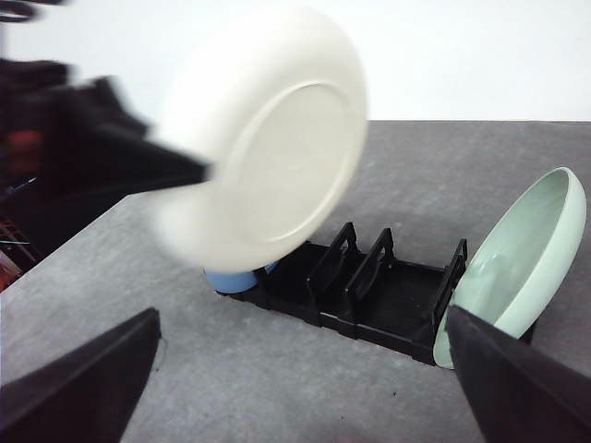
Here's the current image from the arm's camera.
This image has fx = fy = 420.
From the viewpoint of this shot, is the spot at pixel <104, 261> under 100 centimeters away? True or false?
true
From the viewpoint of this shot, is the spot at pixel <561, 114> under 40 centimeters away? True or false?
false
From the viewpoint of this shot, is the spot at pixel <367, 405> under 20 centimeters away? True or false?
false
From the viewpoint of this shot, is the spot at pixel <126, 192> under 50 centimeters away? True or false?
true
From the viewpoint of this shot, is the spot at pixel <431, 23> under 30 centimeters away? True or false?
false
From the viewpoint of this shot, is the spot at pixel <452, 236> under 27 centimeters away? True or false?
false
